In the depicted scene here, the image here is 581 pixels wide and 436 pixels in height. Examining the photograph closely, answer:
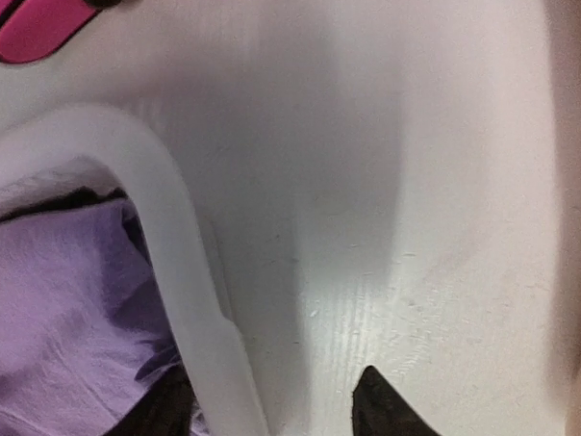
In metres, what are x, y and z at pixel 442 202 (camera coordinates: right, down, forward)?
(0.078, -0.008, 0.157)

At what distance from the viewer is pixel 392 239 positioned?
164mm

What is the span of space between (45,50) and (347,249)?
0.787ft

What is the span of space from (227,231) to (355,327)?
8.8 centimetres

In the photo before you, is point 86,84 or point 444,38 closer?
point 444,38

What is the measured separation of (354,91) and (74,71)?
0.616ft

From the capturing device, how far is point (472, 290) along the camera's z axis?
160mm

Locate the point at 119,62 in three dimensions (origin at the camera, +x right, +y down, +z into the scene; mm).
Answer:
(-108, -99, 173)

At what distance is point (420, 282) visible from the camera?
0.539 ft

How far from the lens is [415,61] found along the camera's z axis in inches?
5.89

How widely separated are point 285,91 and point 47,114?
17.7cm

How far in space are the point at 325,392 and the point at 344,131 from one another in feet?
0.495

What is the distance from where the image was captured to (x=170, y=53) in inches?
6.61

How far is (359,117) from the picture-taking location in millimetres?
158

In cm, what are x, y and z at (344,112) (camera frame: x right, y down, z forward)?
(2.8, -5.3, 15.9)

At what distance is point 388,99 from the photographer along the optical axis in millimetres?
155

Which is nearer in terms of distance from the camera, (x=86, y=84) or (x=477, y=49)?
(x=477, y=49)

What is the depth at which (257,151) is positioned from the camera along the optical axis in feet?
0.552

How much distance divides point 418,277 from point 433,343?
42mm

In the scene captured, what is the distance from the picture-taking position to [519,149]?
0.146m

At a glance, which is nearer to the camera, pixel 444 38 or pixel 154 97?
pixel 444 38
